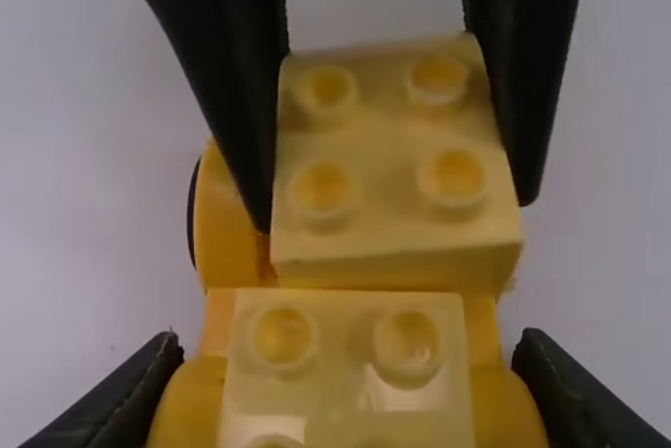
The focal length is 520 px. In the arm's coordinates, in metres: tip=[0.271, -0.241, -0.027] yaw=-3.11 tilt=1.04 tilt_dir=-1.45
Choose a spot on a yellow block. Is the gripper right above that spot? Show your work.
Yellow block: at (391, 136)
Spot straight below the gripper: (336, 364)
Gap right in the picture: about 0.015 m
Gap up in the picture: about 0.022 m
Picture right, in the arm's axes = (cos(yaw), sin(yaw)) = (cos(-3.11), sin(-3.11)) = (-1.000, -0.032)
Picture up, in the arm's axes = (-sin(yaw), cos(yaw)) = (0.032, -1.000)
Move = gap right * picture right + gap up * picture up = 0.015 * (-1.000, -0.032) + 0.022 * (0.032, -1.000) = (-0.014, -0.022) m
New position = tip + move = (0.271, -0.241) + (-0.014, -0.022) = (0.257, -0.263) m
Length of the move = sqrt((-0.014)^2 + (-0.022)^2) = 0.026 m
Lined up (within 0.02 m)? 0.026 >= 0.02, so no
